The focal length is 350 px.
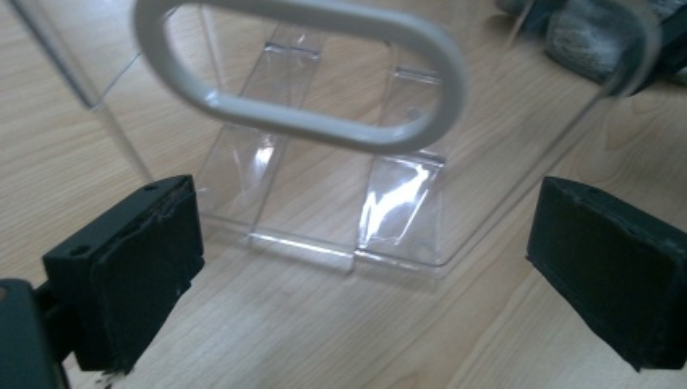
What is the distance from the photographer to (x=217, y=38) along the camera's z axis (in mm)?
273

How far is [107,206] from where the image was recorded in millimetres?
188

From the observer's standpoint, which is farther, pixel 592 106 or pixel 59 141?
pixel 592 106

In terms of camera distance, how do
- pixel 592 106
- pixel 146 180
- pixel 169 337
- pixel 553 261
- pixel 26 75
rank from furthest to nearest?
pixel 592 106
pixel 26 75
pixel 146 180
pixel 169 337
pixel 553 261

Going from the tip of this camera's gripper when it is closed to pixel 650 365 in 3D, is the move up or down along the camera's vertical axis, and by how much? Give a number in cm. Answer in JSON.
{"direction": "down", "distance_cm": 2.4}

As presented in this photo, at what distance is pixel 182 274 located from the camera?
0.085m

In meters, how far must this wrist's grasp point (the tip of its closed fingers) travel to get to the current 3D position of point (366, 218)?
0.087

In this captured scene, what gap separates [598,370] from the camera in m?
0.167

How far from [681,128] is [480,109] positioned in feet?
0.516

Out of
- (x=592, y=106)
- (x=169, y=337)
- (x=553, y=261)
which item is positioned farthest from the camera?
(x=592, y=106)

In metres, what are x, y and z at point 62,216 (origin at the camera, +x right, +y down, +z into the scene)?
(-0.147, 0.011, 0.182)

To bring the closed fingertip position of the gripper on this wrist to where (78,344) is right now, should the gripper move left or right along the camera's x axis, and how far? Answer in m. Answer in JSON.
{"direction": "left", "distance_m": 0.057}

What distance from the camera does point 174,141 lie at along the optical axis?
216 millimetres

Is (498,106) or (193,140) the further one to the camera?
(498,106)

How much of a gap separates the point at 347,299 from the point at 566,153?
7.30 inches

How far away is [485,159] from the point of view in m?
0.232

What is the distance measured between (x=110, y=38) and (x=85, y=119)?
84 millimetres

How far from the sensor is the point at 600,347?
173mm

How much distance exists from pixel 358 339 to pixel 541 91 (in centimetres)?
24.0

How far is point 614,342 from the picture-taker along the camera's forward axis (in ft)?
0.232

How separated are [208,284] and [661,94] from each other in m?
0.370

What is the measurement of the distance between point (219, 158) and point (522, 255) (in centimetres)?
18.5

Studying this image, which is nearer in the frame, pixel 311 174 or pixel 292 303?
pixel 292 303

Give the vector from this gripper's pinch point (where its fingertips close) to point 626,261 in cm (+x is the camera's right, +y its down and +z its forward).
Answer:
(4.6, 0.6, -4.5)

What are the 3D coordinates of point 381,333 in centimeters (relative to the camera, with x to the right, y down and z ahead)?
(1.8, 6.6, 16.7)

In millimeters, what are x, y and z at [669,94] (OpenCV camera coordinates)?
(270, -82, 289)

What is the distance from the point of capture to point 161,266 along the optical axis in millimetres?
77
